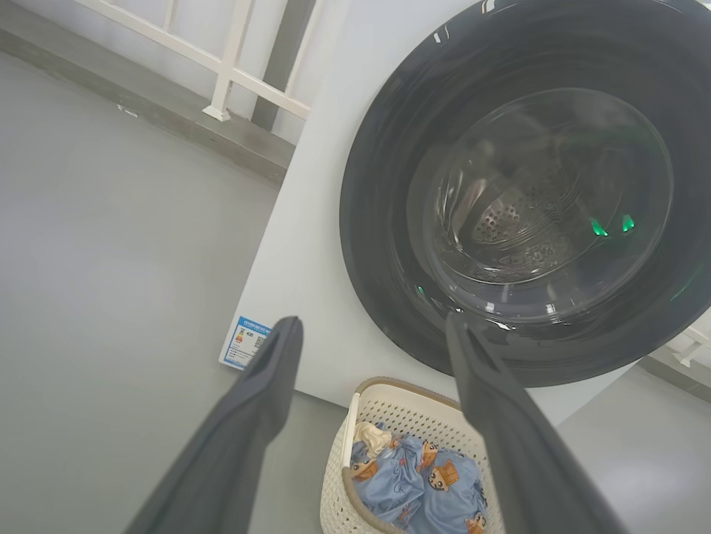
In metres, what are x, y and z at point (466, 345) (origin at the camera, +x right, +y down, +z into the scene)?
(0.028, 0.020, 0.087)

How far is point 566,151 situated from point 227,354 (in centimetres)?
56.7

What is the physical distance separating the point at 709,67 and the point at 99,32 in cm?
161.5

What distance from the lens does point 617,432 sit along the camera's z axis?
101.1 centimetres

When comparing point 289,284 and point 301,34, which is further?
point 301,34

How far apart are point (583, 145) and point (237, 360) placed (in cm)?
58.1

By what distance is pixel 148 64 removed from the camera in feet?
4.23

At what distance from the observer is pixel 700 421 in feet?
4.27

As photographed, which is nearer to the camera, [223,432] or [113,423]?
[223,432]

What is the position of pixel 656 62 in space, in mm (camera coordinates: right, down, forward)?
(283, -194, 317)

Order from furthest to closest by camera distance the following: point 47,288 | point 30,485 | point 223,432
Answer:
point 47,288, point 30,485, point 223,432

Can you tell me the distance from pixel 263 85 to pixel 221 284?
0.69m

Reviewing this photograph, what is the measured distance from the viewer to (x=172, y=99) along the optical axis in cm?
126.2

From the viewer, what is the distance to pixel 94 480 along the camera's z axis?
1.442ft

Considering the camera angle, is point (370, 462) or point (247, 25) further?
point (247, 25)

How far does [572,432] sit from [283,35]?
1.42 metres

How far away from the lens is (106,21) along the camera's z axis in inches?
48.42

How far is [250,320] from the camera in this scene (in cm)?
55.7

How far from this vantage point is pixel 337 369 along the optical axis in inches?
23.37

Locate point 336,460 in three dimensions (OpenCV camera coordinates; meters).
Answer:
(-0.025, 0.268, 0.489)

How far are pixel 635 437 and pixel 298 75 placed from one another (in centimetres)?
156.2

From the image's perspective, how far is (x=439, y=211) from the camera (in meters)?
0.47

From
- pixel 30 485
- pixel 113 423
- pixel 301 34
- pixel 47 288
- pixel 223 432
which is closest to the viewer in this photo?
pixel 223 432
